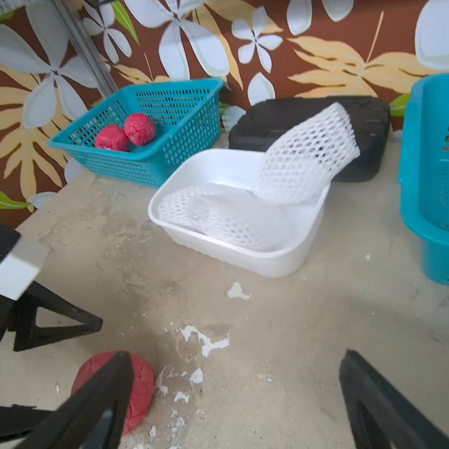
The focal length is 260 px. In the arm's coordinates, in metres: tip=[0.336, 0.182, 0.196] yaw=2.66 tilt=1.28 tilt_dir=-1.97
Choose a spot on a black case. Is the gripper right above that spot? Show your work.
Black case: at (270, 118)
Spot straight below the gripper: (291, 446)
Gap right in the picture ~ 0.034 m, ignoring height (the point only appears left of the landing spot because of the viewpoint)
Gap up in the picture ~ 0.404 m
Picture right, in the arm's axes = (cos(yaw), sin(yaw)) = (cos(2.66), sin(2.66)) = (-0.886, 0.463)
Picture up, in the arm's axes = (-sin(yaw), cos(yaw)) = (-0.463, -0.886)
Move = gap right * picture right + gap up * picture up = 0.034 * (-0.886, 0.463) + 0.404 * (-0.463, -0.886) = (-0.217, -0.342) m
New position = tip + move = (0.336, 0.182) + (-0.217, -0.342) = (0.119, -0.160) m
Length of the move = sqrt((-0.217)**2 + (-0.342)**2) = 0.405 m
Lined up (within 0.02 m)? 0.405 >= 0.02, so no
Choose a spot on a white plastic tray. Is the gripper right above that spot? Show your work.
White plastic tray: at (230, 167)
Spot straight below the gripper: (291, 446)
Gap right in the picture ~ -0.047 m
Gap up in the picture ~ 0.338 m
Picture right, in the arm's axes = (cos(yaw), sin(yaw)) = (cos(2.66), sin(2.66)) = (-0.886, 0.463)
Picture up, in the arm's axes = (-sin(yaw), cos(yaw)) = (-0.463, -0.886)
Move = gap right * picture right + gap up * picture up = -0.047 * (-0.886, 0.463) + 0.338 * (-0.463, -0.886) = (-0.115, -0.321) m
New position = tip + move = (0.336, 0.182) + (-0.115, -0.321) = (0.221, -0.139) m
Length of the move = sqrt((-0.115)**2 + (-0.321)**2) = 0.341 m
Lined up (within 0.02 m)? 0.341 >= 0.02, so no
